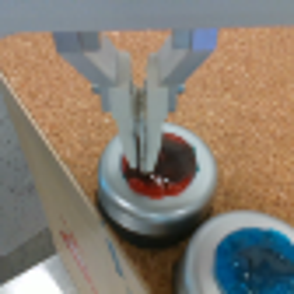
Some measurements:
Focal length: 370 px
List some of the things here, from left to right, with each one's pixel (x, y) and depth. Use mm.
- cardboard box: [82, 239]; 332 mm
- silver round tin: [138, 215]; 190 mm
- silver round tin: [197, 260]; 167 mm

